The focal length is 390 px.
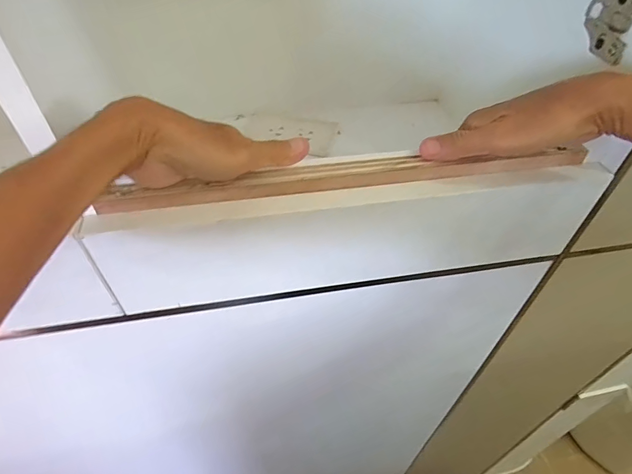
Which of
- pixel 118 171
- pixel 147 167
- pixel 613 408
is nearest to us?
pixel 118 171

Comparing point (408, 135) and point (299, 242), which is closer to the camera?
point (299, 242)

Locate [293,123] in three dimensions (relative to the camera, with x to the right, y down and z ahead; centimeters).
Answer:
(-3.1, -15.5, 53.6)

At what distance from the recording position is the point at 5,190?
0.604ft

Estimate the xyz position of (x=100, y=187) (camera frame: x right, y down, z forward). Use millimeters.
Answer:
(-126, -29, 229)

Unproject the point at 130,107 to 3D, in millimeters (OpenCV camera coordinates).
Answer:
(-116, -81, 245)

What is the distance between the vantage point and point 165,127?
25.4cm

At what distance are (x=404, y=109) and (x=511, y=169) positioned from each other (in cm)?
24.4

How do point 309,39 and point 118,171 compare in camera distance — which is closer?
point 118,171

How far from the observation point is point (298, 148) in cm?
30.9

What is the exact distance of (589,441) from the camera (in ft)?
4.344

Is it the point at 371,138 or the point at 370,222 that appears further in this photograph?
the point at 371,138

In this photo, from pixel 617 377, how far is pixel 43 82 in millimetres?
1463

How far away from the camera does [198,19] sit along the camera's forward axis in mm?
546

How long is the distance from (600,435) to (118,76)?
65.02 inches

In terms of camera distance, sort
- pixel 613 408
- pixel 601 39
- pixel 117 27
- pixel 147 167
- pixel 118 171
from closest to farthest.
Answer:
pixel 118 171 < pixel 147 167 < pixel 601 39 < pixel 117 27 < pixel 613 408

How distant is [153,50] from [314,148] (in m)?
0.272

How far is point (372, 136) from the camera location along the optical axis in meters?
0.568

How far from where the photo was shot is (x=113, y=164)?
9.16 inches

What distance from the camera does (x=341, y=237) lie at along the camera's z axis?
15.48 inches

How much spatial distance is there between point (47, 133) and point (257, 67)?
38.2 centimetres

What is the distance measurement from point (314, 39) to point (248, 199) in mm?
344

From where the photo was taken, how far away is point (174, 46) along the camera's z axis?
553 millimetres
